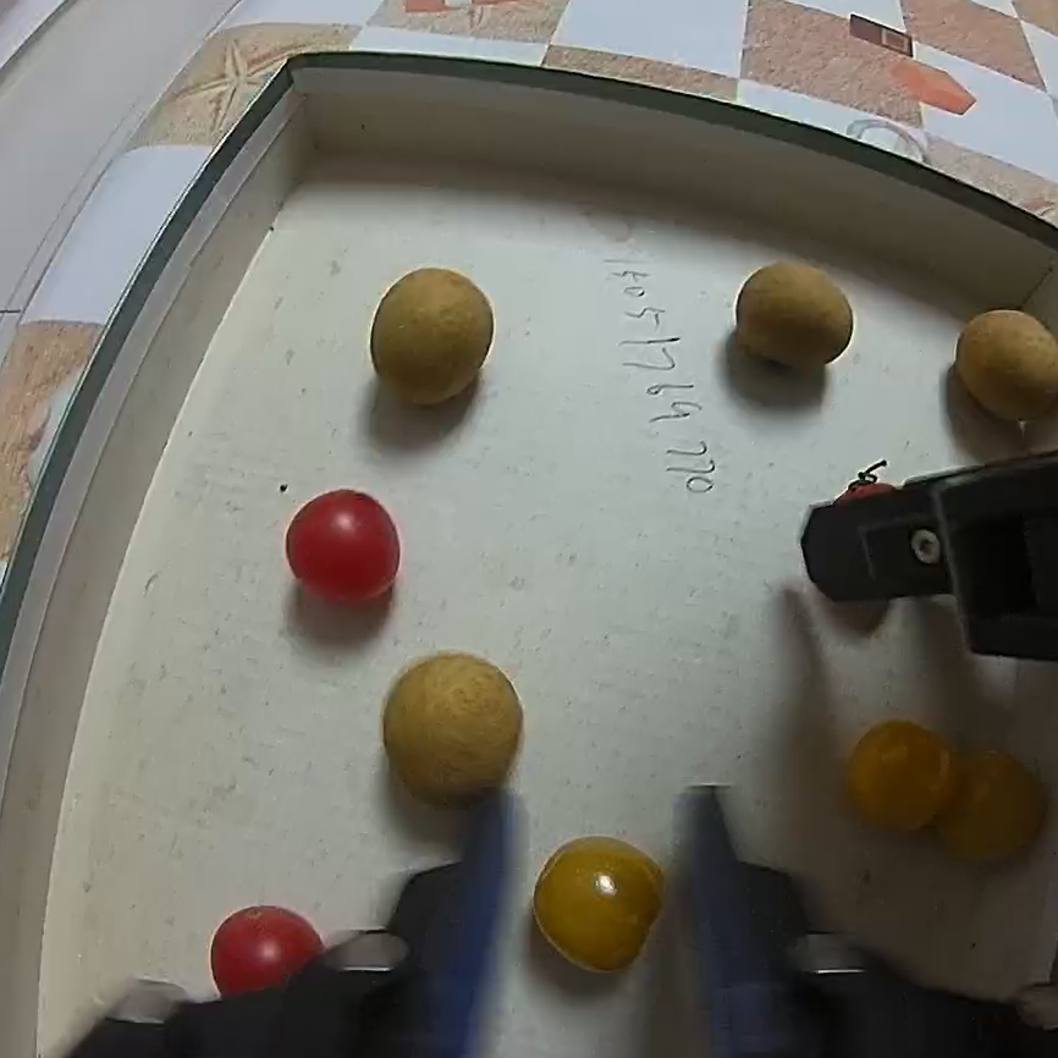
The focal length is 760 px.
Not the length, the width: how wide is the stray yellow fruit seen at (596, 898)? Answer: 2.0 cm
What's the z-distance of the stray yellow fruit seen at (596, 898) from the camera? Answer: 11.3 cm
